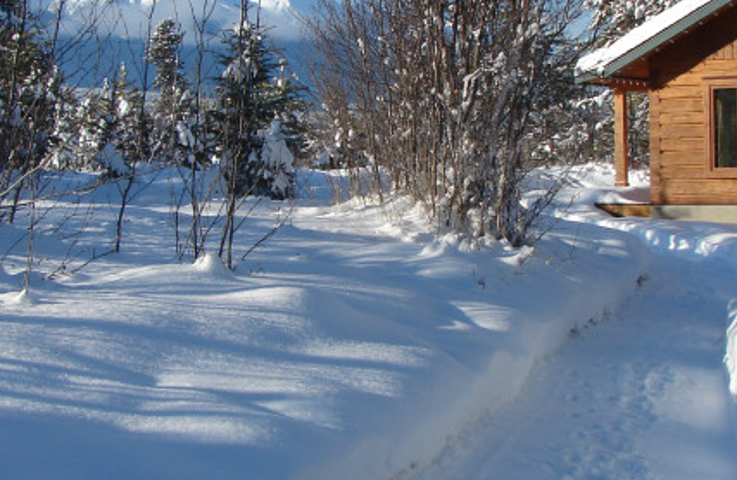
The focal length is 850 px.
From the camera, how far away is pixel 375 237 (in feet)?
29.0

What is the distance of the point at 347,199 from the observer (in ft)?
45.5

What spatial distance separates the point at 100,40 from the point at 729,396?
205 inches

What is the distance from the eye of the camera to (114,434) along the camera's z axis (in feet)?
11.2

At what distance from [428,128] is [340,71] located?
4.19m

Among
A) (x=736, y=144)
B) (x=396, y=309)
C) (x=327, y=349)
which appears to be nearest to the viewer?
(x=327, y=349)

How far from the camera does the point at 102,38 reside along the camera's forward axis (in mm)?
6320

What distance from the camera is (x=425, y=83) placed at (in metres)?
9.70

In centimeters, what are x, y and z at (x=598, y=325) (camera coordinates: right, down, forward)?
(220, 81, 815)

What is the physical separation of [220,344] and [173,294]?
0.85 meters

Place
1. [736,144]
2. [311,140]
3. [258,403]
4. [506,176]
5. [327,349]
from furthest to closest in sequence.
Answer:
[311,140] > [736,144] > [506,176] > [327,349] > [258,403]

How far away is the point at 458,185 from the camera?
9097 millimetres

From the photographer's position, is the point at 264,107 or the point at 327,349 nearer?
the point at 327,349

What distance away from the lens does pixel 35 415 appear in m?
3.38

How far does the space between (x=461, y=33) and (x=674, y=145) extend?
25.9ft

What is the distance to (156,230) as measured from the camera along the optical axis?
795 centimetres

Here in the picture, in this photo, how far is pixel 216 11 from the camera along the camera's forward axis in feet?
21.0

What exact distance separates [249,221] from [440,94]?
2.54 m

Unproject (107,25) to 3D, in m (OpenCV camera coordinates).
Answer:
(-1.96, -1.62, 6.37)

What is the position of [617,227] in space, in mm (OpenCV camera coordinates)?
(4487, -239, 15177)

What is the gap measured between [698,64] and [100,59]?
40.1 ft

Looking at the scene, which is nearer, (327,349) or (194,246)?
(327,349)

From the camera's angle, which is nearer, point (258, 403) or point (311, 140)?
point (258, 403)
